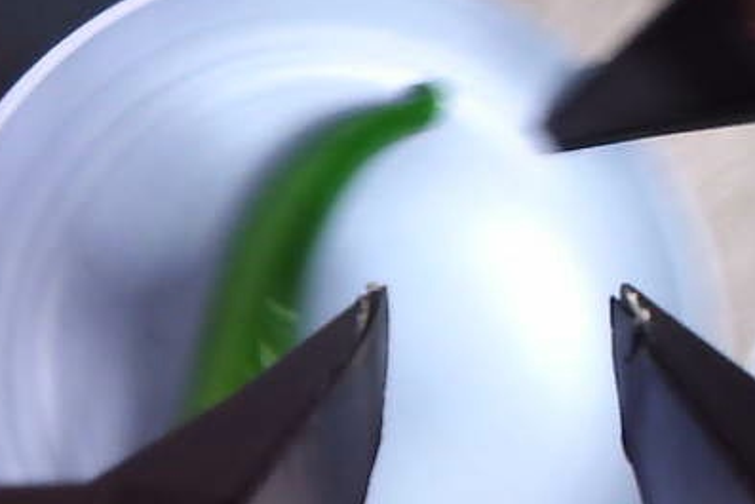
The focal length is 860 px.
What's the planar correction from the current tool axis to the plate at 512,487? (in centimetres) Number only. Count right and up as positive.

(0.3, -12.4)

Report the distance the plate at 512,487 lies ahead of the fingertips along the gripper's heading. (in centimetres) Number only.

10.0

